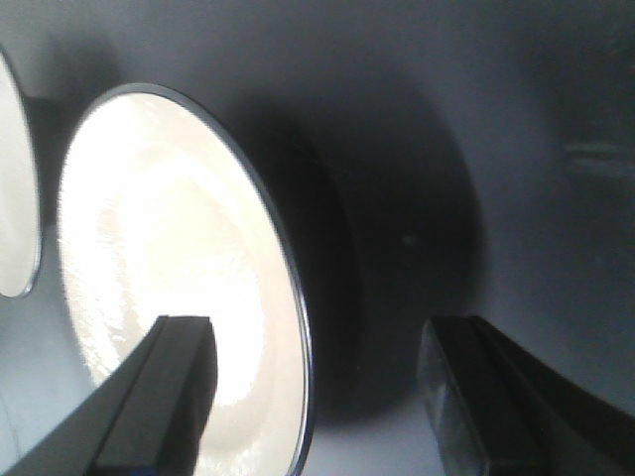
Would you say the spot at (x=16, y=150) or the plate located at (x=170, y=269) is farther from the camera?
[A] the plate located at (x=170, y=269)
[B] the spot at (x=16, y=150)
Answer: [B]
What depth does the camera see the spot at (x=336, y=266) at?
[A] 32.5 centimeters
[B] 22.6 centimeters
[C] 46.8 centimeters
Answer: [B]
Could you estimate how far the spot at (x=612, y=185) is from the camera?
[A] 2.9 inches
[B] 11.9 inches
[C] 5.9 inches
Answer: [C]
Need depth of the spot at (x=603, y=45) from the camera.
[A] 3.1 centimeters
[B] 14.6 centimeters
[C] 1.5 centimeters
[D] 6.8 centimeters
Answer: [B]
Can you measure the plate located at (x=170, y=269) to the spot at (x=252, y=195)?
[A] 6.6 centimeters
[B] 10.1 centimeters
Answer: [B]
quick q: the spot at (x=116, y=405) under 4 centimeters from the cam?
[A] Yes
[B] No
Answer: [B]
